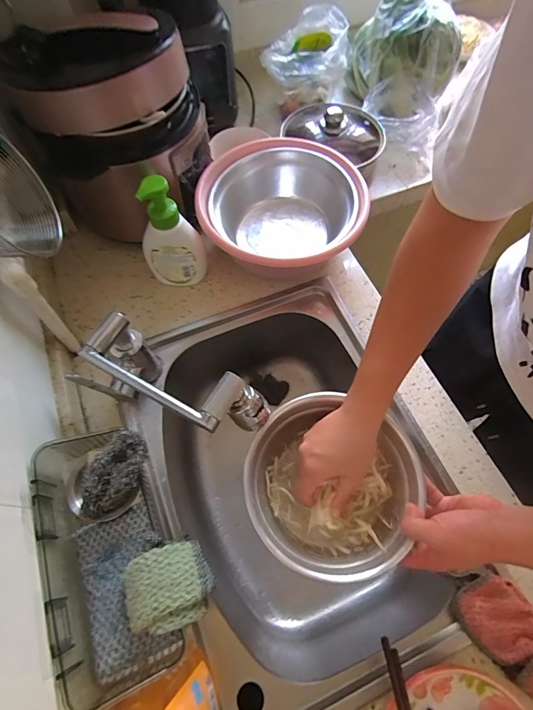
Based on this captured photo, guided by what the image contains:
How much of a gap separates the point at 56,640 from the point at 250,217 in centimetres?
67.2

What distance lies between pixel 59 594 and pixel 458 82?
1141mm

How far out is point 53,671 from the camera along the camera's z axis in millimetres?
315

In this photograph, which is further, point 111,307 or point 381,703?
point 111,307

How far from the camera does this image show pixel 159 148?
548 millimetres

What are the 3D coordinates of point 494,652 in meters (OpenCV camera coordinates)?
(0.264, 0.345, 0.431)

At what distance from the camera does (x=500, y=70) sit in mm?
274

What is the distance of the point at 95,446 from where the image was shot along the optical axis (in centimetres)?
45.4

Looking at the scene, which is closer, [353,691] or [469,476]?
[353,691]

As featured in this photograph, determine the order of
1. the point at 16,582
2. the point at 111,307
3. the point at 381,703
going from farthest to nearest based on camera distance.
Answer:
1. the point at 111,307
2. the point at 381,703
3. the point at 16,582

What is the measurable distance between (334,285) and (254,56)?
654mm

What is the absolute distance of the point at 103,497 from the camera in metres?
0.382

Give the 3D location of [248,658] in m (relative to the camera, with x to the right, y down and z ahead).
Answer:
(-0.022, 0.375, 0.458)

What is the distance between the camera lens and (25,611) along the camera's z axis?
0.324m

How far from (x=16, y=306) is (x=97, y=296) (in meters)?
0.185

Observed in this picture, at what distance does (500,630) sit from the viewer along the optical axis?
435mm

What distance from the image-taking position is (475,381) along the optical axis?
0.552 metres

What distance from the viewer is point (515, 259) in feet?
1.628

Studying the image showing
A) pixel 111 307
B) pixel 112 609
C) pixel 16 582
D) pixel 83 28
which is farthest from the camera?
pixel 111 307

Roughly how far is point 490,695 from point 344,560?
20.4cm

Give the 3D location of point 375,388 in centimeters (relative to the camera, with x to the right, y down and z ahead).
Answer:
(12.7, 3.9, 43.3)

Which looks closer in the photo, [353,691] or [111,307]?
[353,691]

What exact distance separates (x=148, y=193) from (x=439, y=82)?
69.0cm
